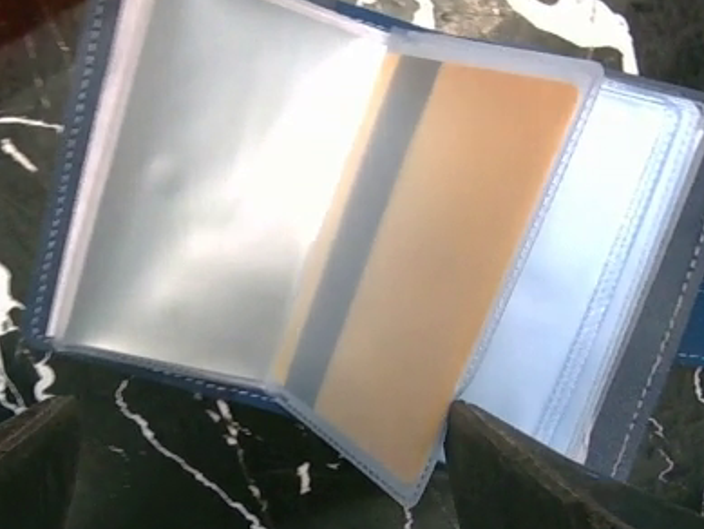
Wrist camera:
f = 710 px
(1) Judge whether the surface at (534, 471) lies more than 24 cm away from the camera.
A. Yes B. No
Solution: B
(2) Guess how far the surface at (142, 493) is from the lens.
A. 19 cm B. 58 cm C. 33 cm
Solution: A
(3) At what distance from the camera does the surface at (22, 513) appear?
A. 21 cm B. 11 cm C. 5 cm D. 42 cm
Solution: B
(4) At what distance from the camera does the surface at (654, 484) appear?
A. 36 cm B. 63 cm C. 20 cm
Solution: C
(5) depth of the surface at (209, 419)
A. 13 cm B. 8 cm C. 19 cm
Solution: C
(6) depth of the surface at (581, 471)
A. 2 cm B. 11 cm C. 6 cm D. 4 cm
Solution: B
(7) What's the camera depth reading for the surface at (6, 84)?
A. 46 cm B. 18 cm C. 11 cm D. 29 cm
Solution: B
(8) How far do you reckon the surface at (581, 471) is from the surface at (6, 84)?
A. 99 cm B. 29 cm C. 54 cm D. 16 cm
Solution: D
